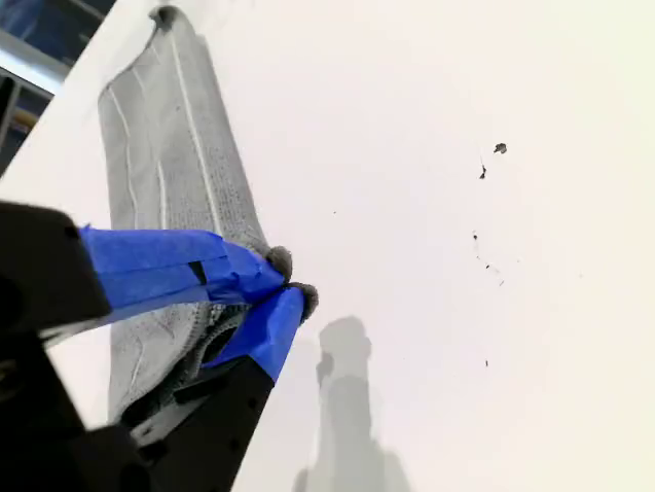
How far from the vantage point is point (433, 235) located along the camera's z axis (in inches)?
6.25

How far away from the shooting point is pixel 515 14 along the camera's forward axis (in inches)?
6.65

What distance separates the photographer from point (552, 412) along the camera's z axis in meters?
0.118

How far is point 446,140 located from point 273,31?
0.165m

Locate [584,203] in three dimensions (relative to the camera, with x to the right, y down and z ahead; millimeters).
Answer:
(72, -12, 130)

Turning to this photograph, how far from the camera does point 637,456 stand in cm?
10.4

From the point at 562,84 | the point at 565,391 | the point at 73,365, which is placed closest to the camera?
the point at 565,391

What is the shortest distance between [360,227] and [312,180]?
4.2 centimetres

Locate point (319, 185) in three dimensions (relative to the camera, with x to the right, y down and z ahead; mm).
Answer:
(-4, -27, 206)

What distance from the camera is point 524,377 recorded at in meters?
0.124

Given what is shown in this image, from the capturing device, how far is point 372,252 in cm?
17.3

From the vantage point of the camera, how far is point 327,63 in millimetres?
235

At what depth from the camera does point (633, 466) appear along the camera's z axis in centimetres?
10.3

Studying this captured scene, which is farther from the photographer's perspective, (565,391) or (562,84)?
(562,84)

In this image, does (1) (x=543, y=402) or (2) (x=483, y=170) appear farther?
(2) (x=483, y=170)

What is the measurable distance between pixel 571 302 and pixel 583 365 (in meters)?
0.017

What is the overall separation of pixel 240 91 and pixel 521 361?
22.9 centimetres

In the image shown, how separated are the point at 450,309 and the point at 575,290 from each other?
0.117 ft

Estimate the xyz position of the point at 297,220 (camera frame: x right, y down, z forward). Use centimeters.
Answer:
(-1.3, -1.1, 20.7)

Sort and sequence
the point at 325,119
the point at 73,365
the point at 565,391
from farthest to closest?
the point at 73,365 → the point at 325,119 → the point at 565,391

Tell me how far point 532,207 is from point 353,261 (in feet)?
0.218

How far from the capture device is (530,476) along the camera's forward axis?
0.381 ft

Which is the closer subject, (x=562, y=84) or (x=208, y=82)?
(x=562, y=84)
